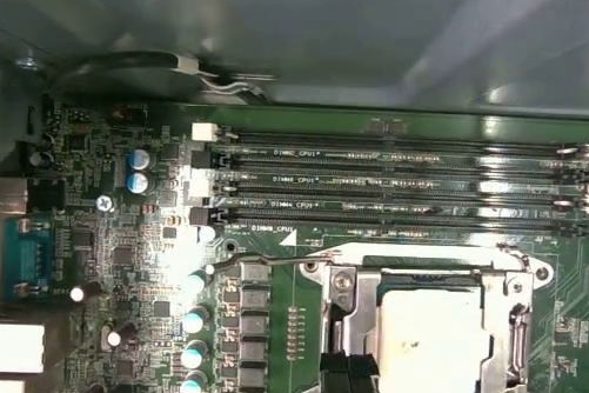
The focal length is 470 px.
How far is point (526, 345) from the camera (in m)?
0.187
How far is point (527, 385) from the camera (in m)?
0.193
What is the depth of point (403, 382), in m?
0.183
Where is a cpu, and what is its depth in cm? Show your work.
Location: (430, 339)
Endpoints: (376, 344), (489, 344)
Span in pixels = 489 − 376 = 113 px
Physical span ≈ 4.5 cm
Depth = focal length × physical span / span in pixels = 470 × 4.5 / 113 = 18.7 cm
